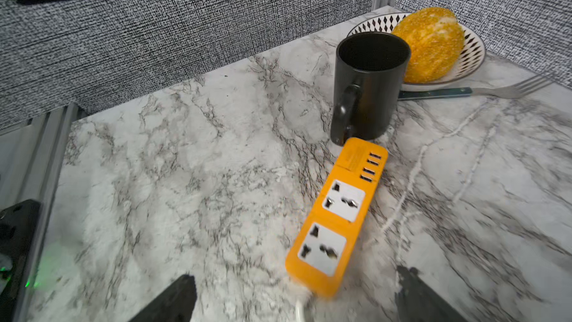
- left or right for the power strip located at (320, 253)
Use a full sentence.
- Measured against the claw, the power strip located at (320, 253) lies right.
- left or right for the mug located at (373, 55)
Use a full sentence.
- With the gripper as reference, the mug located at (373, 55) sits to the right.
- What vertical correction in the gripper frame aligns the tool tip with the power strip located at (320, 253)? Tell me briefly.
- The gripper should go 2.2 in down.
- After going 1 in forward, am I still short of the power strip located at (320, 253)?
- Yes
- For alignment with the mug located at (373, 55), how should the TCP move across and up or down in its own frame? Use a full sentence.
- It's 3.5 in right and 3.3 in up in the gripper's frame.
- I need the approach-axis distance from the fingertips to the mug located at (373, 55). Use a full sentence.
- The approach-axis offset between the TCP and the mug located at (373, 55) is 9.0 in.
